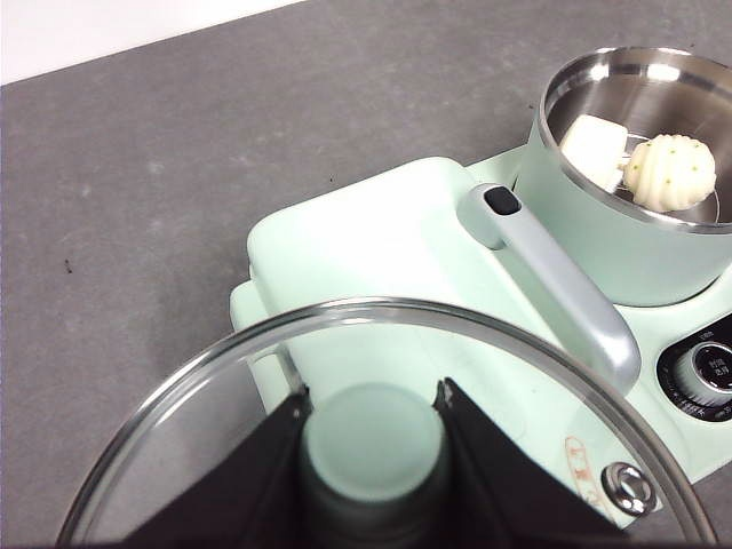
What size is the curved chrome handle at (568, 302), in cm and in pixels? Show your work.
Actual span ≈ 13.8 cm
Edge pixels: (473, 188), (634, 381)
Span in pixels = sqrt((634 - 473)^2 + (381 - 188)^2) = 251 px
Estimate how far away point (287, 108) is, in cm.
53.9
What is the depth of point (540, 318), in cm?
29.4
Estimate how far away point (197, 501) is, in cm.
7.5
